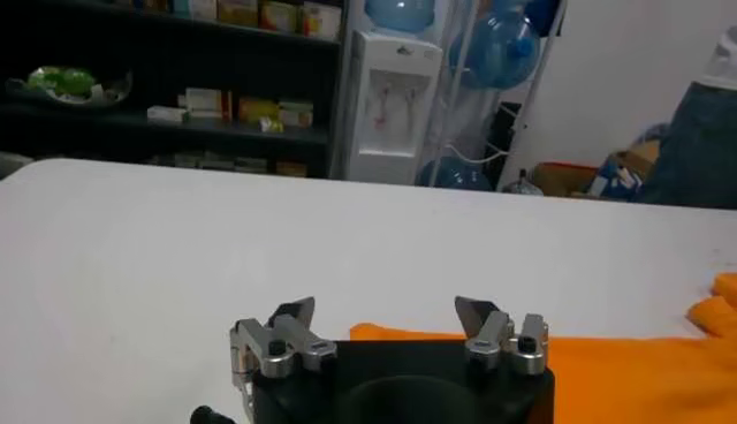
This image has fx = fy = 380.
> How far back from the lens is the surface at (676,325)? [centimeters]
about 35 centimeters
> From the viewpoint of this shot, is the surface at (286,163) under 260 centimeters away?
yes
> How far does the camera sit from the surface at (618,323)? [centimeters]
about 34 centimeters
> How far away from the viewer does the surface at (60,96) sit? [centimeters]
about 133 centimeters
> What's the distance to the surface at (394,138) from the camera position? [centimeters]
about 154 centimeters
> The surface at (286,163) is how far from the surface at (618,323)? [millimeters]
about 1632 millimeters
